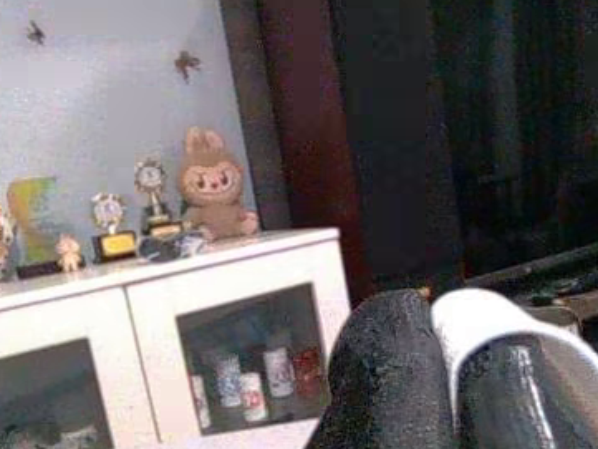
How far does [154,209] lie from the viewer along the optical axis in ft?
4.747

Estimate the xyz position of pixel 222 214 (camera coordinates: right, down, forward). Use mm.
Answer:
(-157, -20, 1480)

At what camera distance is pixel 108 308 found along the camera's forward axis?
1.065m

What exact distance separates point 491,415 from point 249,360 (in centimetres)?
120.1

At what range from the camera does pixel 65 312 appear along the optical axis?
3.409 ft

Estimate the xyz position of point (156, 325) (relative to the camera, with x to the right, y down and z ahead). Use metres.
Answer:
(-0.221, 0.160, 1.093)

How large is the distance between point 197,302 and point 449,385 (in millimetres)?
1071

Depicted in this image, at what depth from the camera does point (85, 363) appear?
3.458 ft

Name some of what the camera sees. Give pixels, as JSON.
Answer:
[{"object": "white cloth", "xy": [570, 375]}]

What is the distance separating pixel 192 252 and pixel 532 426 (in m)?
1.112

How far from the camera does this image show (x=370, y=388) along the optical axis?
7.3 cm

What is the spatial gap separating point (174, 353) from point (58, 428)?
0.651ft

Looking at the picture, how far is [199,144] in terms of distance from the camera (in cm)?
149.9

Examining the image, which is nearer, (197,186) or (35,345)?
(35,345)

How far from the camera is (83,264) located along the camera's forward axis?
1321 millimetres

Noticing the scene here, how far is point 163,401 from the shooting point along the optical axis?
42.99 inches
